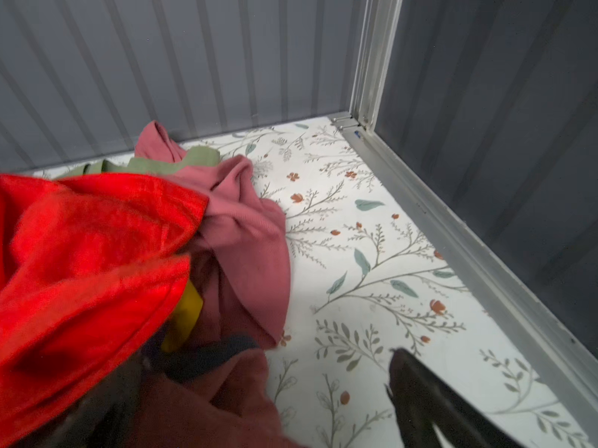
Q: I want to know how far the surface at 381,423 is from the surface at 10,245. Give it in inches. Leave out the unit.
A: 9.4
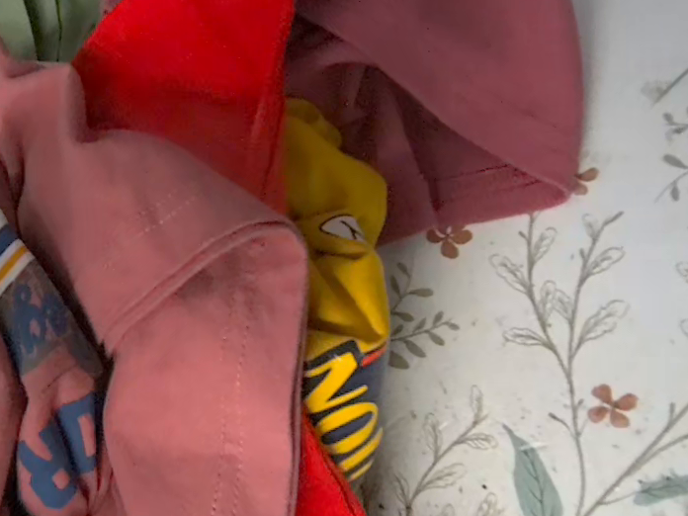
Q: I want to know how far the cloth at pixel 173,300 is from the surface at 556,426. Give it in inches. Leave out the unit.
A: 5.8
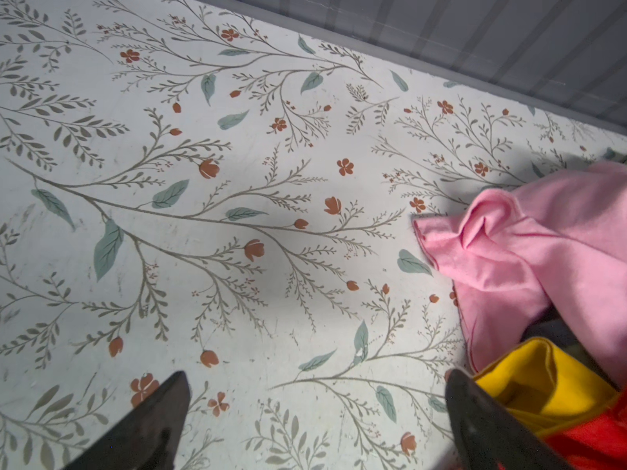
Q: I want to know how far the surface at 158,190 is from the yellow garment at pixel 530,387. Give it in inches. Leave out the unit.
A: 11.7
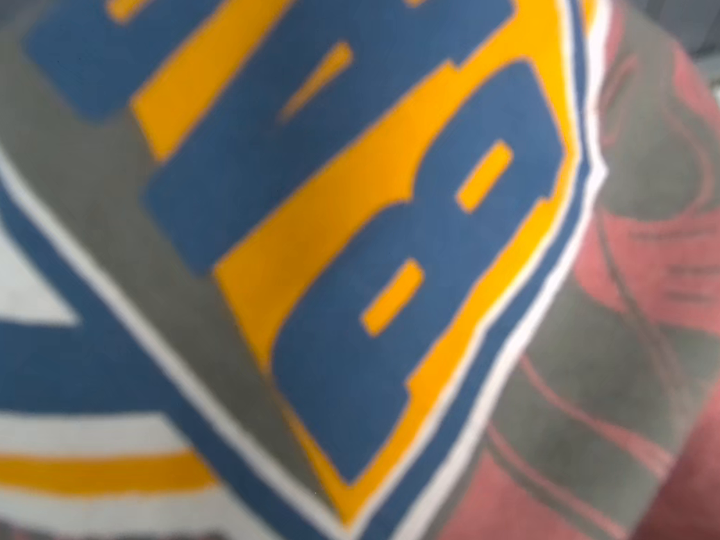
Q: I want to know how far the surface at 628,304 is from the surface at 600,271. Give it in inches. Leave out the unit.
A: 0.2
